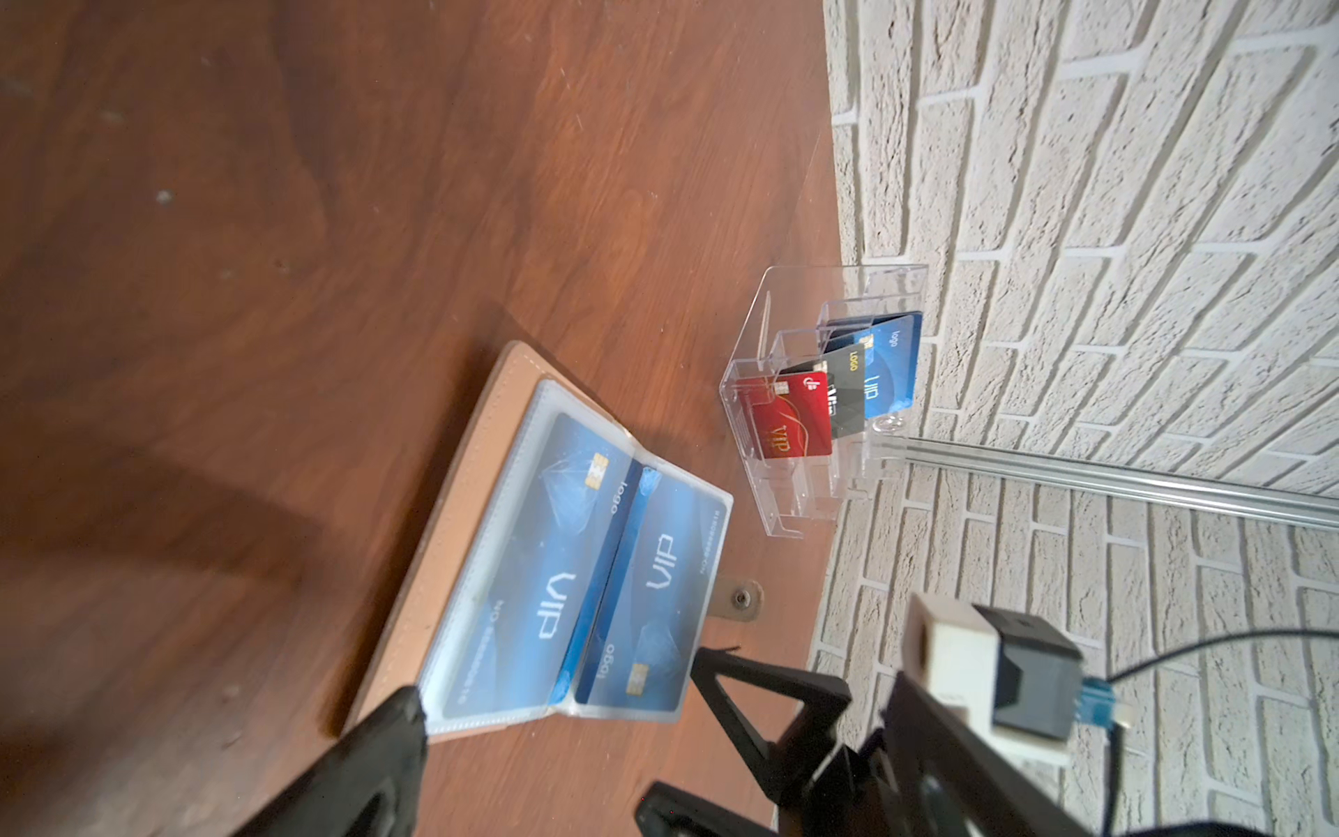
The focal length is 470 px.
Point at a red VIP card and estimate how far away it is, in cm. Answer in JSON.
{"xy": [792, 423], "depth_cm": 31.8}
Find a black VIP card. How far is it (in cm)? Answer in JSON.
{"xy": [844, 364], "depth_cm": 29.6}
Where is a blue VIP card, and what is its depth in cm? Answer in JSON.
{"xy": [560, 545], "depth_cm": 15.5}
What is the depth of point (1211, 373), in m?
0.541
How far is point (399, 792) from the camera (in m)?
0.084
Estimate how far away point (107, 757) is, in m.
0.080
